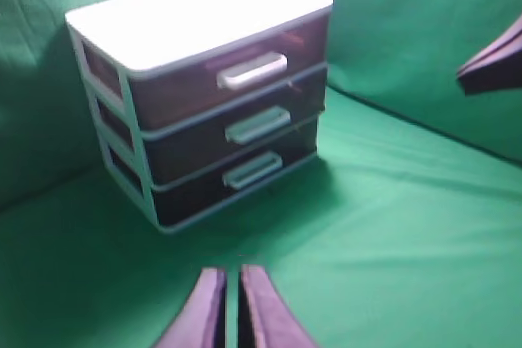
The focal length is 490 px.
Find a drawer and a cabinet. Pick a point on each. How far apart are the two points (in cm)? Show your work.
Drawer: pixel (235, 72), depth ≈ 66.7 cm
Cabinet: pixel (206, 92), depth ≈ 67.0 cm
Gap across the image ≈ 4.8 cm
Depth gap = 67.0 - 66.7 = 0.3 cm
Straight-line distance = sqrt(gap across the image^2 + depth gap^2) = sqrt(4.8^2 + 0.3^2) = 4.8 cm
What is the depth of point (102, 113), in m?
0.82
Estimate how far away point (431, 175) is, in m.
0.86
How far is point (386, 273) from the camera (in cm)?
70.0
